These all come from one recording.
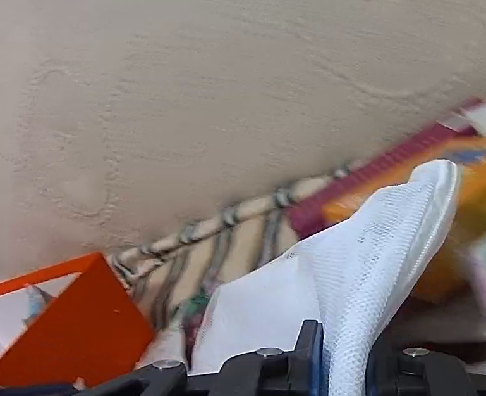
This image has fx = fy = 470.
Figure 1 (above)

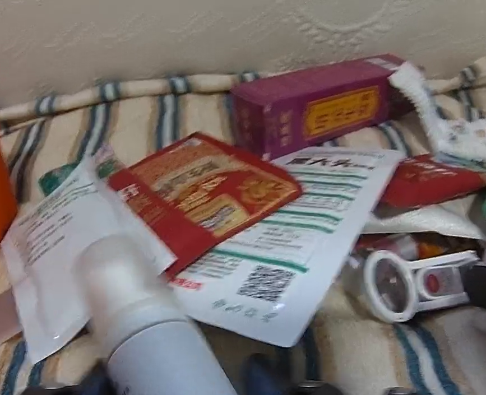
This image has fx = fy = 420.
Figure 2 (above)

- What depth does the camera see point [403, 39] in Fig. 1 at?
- Roughly 13.7 inches.
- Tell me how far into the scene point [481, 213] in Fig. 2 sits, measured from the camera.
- The camera is 9.3 inches from point [481, 213] in Fig. 2.
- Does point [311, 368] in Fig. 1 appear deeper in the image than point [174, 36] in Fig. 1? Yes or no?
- No
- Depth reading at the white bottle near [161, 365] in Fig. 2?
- Close to 4.3 inches.
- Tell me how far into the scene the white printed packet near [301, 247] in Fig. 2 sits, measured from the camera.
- About 7.1 inches.
